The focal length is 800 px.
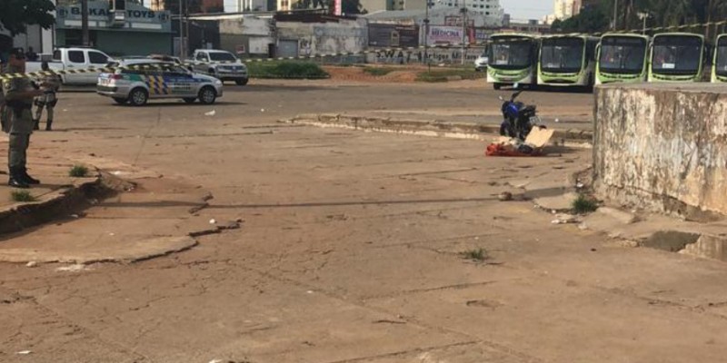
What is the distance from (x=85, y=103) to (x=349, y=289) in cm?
2584

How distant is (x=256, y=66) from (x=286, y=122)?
139 feet

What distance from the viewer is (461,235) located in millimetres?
8422

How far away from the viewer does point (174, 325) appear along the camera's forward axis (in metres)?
5.34

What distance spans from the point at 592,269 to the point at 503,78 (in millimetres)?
37722

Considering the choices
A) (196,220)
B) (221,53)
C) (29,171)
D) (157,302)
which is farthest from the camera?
(221,53)

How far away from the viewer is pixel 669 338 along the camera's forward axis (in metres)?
5.05

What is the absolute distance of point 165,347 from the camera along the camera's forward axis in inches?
193

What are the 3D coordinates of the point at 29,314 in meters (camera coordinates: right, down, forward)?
(-2.31, 0.92, 5.55)

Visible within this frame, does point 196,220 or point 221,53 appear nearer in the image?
point 196,220

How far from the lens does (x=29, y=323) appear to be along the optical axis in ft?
17.5

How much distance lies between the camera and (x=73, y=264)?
6.91 m

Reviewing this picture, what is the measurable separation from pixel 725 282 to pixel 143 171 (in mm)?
9362

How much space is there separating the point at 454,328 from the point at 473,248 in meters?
2.58

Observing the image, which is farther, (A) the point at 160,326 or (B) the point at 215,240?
(B) the point at 215,240

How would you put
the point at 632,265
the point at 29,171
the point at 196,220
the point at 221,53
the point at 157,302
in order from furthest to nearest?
the point at 221,53 → the point at 29,171 → the point at 196,220 → the point at 632,265 → the point at 157,302

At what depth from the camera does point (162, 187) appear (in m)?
11.4

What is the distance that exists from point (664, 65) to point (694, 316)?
34.4m

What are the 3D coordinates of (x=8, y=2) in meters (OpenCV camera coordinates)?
(-17.66, -8.93, 39.94)

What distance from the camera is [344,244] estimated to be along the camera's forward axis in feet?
26.1

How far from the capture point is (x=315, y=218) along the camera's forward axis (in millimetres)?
9352

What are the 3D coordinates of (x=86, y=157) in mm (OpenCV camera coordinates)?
(-5097, -444, 14781)

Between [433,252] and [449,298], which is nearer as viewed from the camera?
[449,298]
